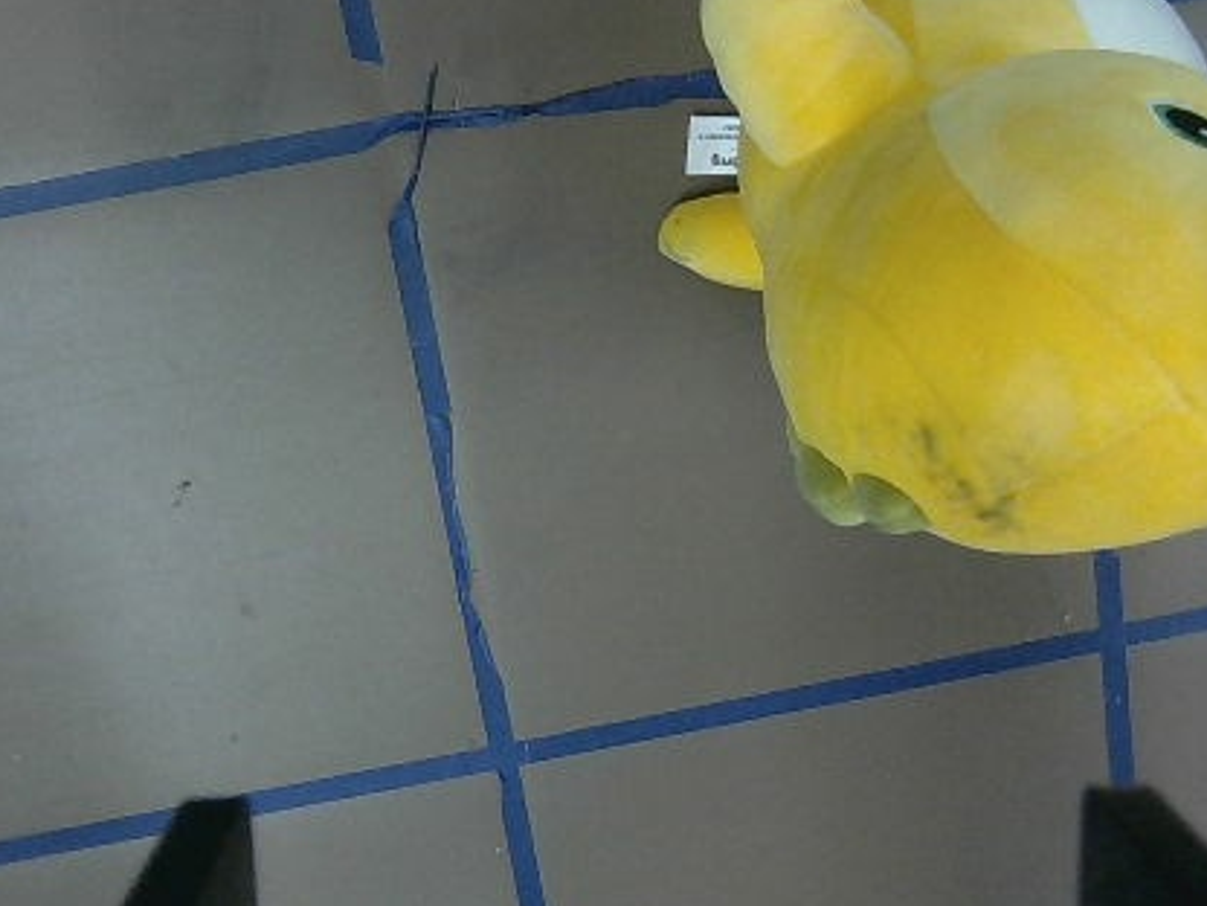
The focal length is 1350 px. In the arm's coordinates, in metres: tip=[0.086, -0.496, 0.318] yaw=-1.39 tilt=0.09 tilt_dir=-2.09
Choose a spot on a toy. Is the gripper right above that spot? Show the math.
Toy: pixel (1034, 312)
Going straight down, the gripper lands at: (525, 360)
Offset right in the image ≈ 0.089 m
Offset up in the image ≈ 0.045 m
Image right, in the arm's axes = (cos(yaw), sin(yaw)) = (cos(-1.39), sin(-1.39)) = (0.180, -0.984)
Image up, in the arm's axes = (-sin(yaw), cos(yaw)) = (0.984, 0.180)
Move = offset right × image right + offset up × image up = 0.089 × (0.180, -0.984) + 0.045 × (0.984, 0.180) = (0.060, -0.079) m
New position = tip + move = (0.086, -0.496) + (0.060, -0.079) = (0.146, -0.575) m
Distance to move = √(0.060² + (-0.079)²) = 0.099 m
Lined up (within 0.02 m)? 0.099 ≥ 0.02, so no
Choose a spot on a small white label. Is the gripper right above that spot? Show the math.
Small white label: pixel (706, 152)
Going straight down, the gripper lands at: (525, 360)
Offset right in the image ≈ 0.064 m
Offset up in the image ≈ 0.071 m
Image right, in the arm's axes = (cos(yaw), sin(yaw)) = (cos(-1.39), sin(-1.39)) = (0.180, -0.984)
Image up, in the arm's axes = (-sin(yaw), cos(yaw)) = (0.984, 0.180)
Move = offset right × image right + offset up × image up = 0.064 × (0.180, -0.984) + 0.071 × (0.984, 0.180) = (0.081, -0.050) m
New position = tip + move = (0.086, -0.496) + (0.081, -0.050) = (0.167, -0.546) m
Distance to move = √(0.081² + (-0.050)²) = 0.095 m
Lined up (within 0.02 m)? 0.095 ≥ 0.02, so no
